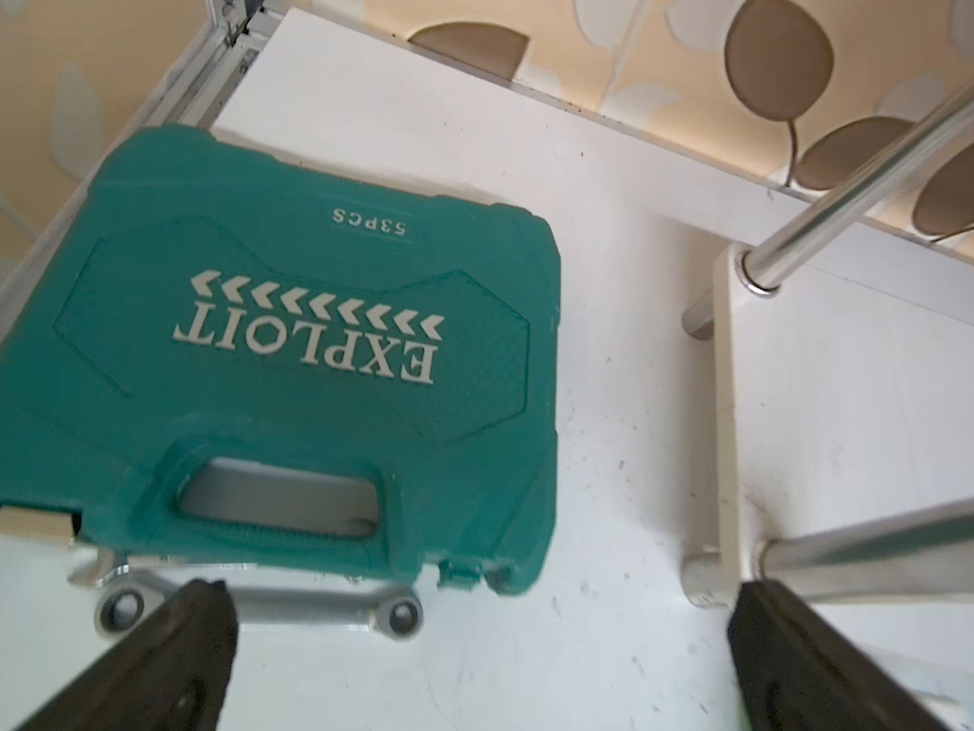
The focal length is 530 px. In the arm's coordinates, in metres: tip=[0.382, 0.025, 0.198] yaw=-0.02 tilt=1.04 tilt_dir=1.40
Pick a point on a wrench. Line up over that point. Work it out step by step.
Wrench: pixel (384, 610)
Where the gripper would land: (385, 638)
Gap right in the image ≈ -0.002 m
Gap up in the image ≈ 0.011 m
Image right, in the arm's axes = (cos(yaw), sin(yaw)) = (cos(-0.02), sin(-0.02)) = (1.000, -0.020)
Image up, in the arm's axes = (-sin(yaw), cos(yaw)) = (0.020, 1.000)
Move = gap right · image right + gap up · image up = -0.002 · (1.000, -0.020) + 0.011 · (0.020, 1.000) = (-0.002, 0.011) m
New position = tip + move = (0.382, 0.025) + (-0.002, 0.011) = (0.380, 0.036) m
Distance to move = √((-0.002)² + 0.011²) = 0.011 m
Lined up to begin with (within 0.02 m)? 0.011 < 0.02, so yes
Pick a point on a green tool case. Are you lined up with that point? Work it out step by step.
Green tool case: pixel (268, 313)
Where the gripper would land: (385, 638)
Gap right in the image ≈ -0.071 m
Gap up in the image ≈ 0.121 m
Image right, in the arm's axes = (cos(yaw), sin(yaw)) = (cos(-0.02), sin(-0.02)) = (1.000, -0.020)
Image up, in the arm's axes = (-sin(yaw), cos(yaw)) = (0.020, 1.000)
Move = gap right · image right + gap up · image up = -0.071 · (1.000, -0.020) + 0.121 · (0.020, 1.000) = (-0.069, 0.122) m
New position = tip + move = (0.382, 0.025) + (-0.069, 0.122) = (0.313, 0.147) m
Distance to move = √((-0.069)² + 0.122²) = 0.140 m
Lined up (within 0.02 m)? 0.140 ≥ 0.02, so no
